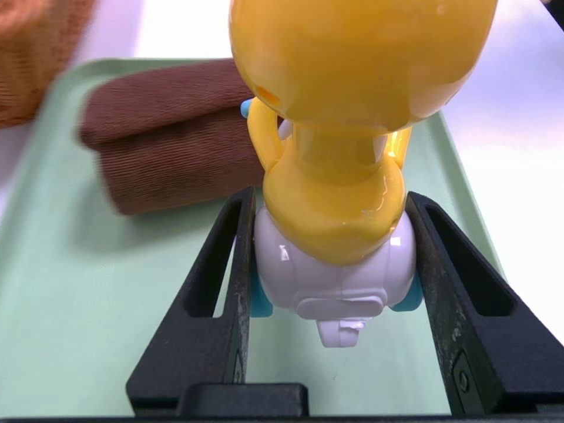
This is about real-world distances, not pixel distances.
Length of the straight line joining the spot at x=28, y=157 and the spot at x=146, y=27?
roughly 16.3 cm

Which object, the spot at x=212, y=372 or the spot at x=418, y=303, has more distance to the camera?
the spot at x=418, y=303

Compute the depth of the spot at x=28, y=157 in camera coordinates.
roughly 23.9 cm

